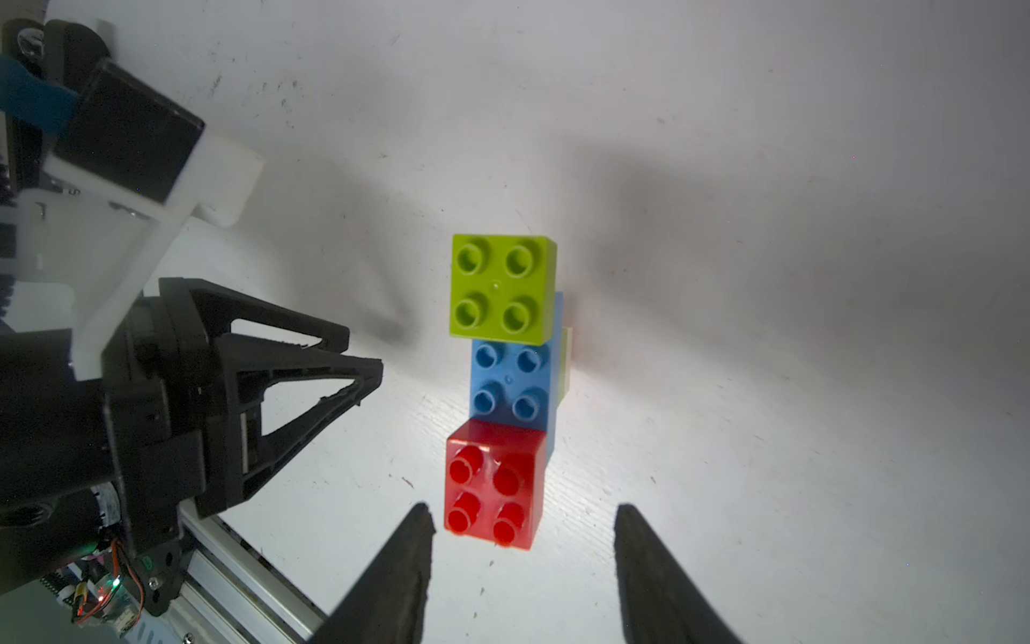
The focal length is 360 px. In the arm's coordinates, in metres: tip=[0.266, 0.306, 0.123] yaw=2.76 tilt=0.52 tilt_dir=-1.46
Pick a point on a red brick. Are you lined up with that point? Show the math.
Red brick: at (493, 482)
Spot straight below the gripper: (527, 499)
Error right in the picture ≈ -0.010 m
Error up in the picture ≈ 0.006 m
Picture right, in the arm's axes = (cos(yaw), sin(yaw)) = (cos(2.76), sin(2.76)) = (-0.928, 0.372)
Picture up, in the arm's axes = (-sin(yaw), cos(yaw)) = (-0.372, -0.928)
Move = error right · picture right + error up · picture up = -0.010 · (-0.928, 0.372) + 0.006 · (-0.372, -0.928) = (0.007, -0.009) m
New position = tip + move = (0.266, 0.306) + (0.007, -0.009) = (0.273, 0.297) m
Distance to move = √(0.007² + (-0.009)²) = 0.011 m
Lined up (within 0.02 m)? 0.011 < 0.02, so yes
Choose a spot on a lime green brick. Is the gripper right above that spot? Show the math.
Lime green brick: at (505, 287)
Spot straight below the gripper: (527, 499)
Error right in the picture ≈ -0.006 m
Error up in the picture ≈ 0.060 m
Picture right, in the arm's axes = (cos(yaw), sin(yaw)) = (cos(2.76), sin(2.76)) = (-0.928, 0.372)
Picture up, in the arm's axes = (-sin(yaw), cos(yaw)) = (-0.372, -0.928)
Move = error right · picture right + error up · picture up = -0.006 · (-0.928, 0.372) + 0.060 · (-0.372, -0.928) = (-0.017, -0.058) m
New position = tip + move = (0.266, 0.306) + (-0.017, -0.058) = (0.249, 0.248) m
Distance to move = √((-0.017)² + (-0.058)²) = 0.060 m
Lined up (within 0.02 m)? 0.060 ≥ 0.02, so no
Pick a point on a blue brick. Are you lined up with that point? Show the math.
Blue brick: at (513, 385)
Spot straight below the gripper: (527, 499)
Error right in the picture ≈ -0.008 m
Error up in the picture ≈ 0.030 m
Picture right, in the arm's axes = (cos(yaw), sin(yaw)) = (cos(2.76), sin(2.76)) = (-0.928, 0.372)
Picture up, in the arm's axes = (-sin(yaw), cos(yaw)) = (-0.372, -0.928)
Move = error right · picture right + error up · picture up = -0.008 · (-0.928, 0.372) + 0.030 · (-0.372, -0.928) = (-0.004, -0.031) m
New position = tip + move = (0.266, 0.306) + (-0.004, -0.031) = (0.262, 0.275) m
Distance to move = √((-0.004)² + (-0.031)²) = 0.031 m
Lined up (within 0.02 m)? 0.031 ≥ 0.02, so no
